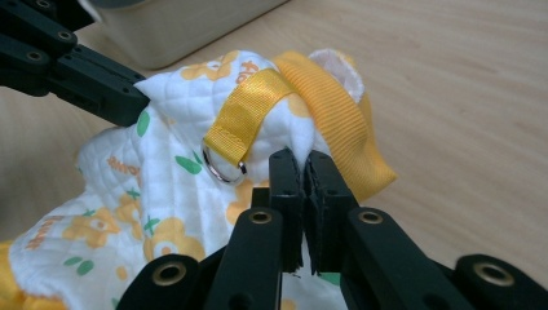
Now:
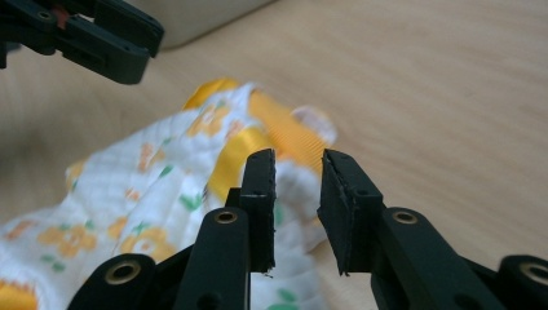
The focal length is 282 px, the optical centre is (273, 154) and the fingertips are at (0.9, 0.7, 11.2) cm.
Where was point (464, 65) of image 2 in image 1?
[457, 78]
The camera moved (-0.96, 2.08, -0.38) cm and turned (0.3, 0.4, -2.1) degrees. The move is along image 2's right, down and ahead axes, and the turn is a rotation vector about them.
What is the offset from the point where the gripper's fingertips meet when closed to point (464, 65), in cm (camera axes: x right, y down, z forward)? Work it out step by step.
In image 1: (457, 78)
Lens distortion: small
With the camera's turn undone = (457, 78) rotated by (-0.3, -0.4, 2.1) degrees = (457, 87)
Parallax in y = 87 - 65 = 22 px
Pixels from centre = 87 - 154 = -67 px
Depth = (focal length × move down - pixels from centre × move ahead) / parallax = (282 × 2.08 - (-67) × (-0.38)) / 22 = (586.56 - 25.46) / 22 = 561.1 / 22 = 25.5 cm
Right of the camera ≈ 17.5 cm
Down from the camera ≈ -8.2 cm
From the fingertips = (right, down, depth) - fingertips = (17.5, -8.2, 25.5) - (0.9, 0.7, 11.2) = (16.6, -8.9, 14.3) cm
Between the fingers? no
